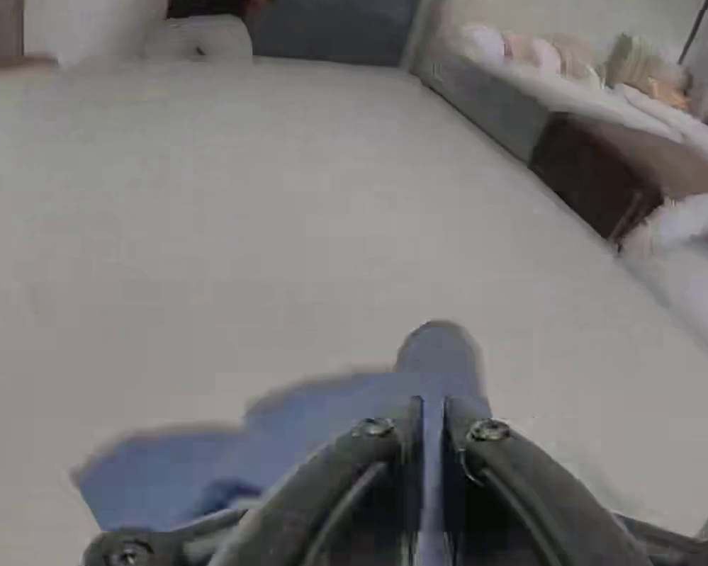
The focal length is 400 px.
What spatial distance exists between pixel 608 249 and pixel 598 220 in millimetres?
1033

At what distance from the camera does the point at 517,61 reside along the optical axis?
239.6 cm

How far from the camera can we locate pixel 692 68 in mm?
3575

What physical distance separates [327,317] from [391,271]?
122mm

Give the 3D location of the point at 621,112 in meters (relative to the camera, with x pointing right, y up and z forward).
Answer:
(1.811, 1.163, 2.166)

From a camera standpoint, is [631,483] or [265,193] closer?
[631,483]

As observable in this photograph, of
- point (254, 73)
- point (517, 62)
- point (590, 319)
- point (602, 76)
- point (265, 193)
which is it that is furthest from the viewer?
point (602, 76)

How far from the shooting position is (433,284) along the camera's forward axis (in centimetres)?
52.6

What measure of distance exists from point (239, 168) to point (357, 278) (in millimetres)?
306

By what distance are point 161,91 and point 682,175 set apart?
6.896 ft

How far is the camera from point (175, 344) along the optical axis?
390 mm

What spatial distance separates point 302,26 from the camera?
7.972 feet

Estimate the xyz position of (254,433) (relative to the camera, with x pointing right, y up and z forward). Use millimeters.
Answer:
(-91, -132, 339)

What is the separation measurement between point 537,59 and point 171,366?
3110 mm

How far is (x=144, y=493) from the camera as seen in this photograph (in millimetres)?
268

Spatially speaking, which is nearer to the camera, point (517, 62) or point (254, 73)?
point (254, 73)

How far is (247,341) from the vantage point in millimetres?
412

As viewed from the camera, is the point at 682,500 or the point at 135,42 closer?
the point at 682,500

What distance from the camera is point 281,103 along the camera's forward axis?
0.90 metres

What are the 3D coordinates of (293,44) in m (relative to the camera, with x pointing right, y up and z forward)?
(-0.501, 1.644, 2.509)

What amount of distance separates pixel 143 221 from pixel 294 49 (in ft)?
8.39

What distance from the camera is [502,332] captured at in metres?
0.48

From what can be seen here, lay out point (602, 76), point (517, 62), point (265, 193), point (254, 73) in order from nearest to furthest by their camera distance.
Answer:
1. point (265, 193)
2. point (254, 73)
3. point (517, 62)
4. point (602, 76)
